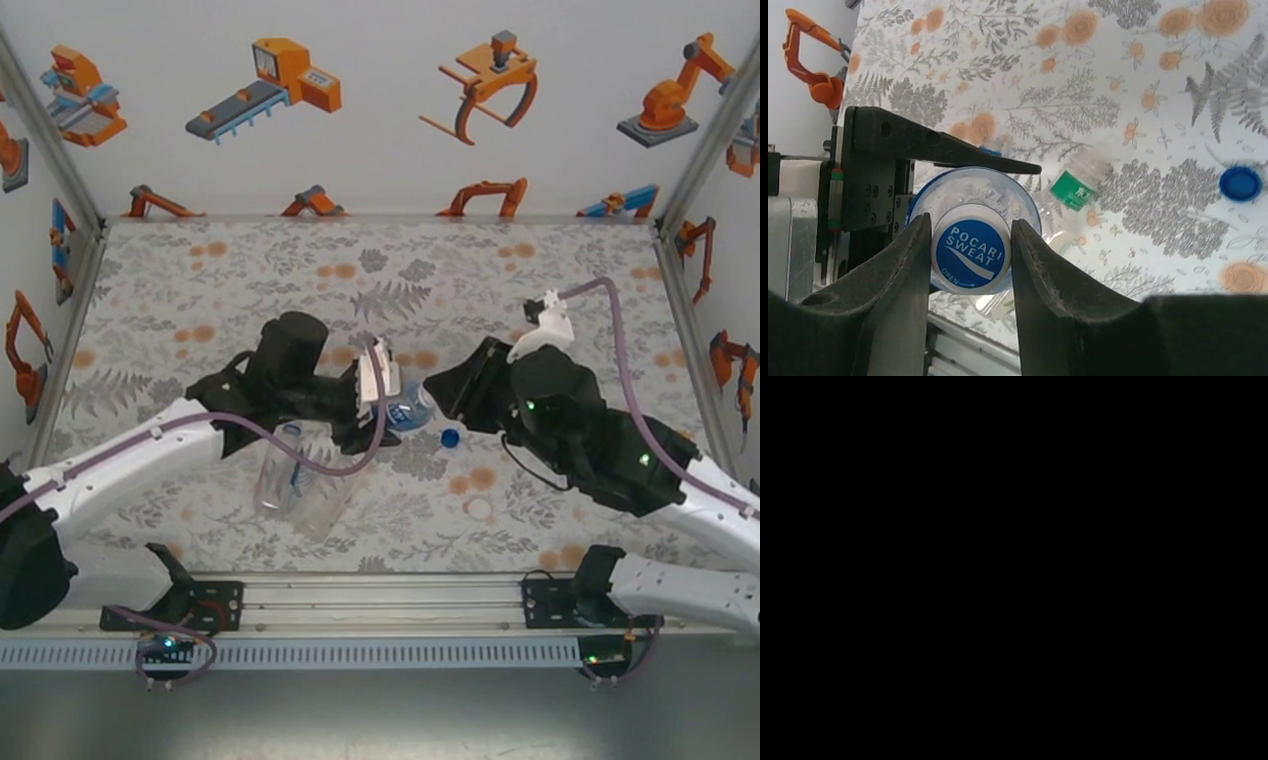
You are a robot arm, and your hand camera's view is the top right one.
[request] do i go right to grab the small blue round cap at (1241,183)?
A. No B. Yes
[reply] B. Yes
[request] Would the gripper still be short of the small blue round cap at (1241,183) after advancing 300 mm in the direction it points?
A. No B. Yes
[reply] A. No
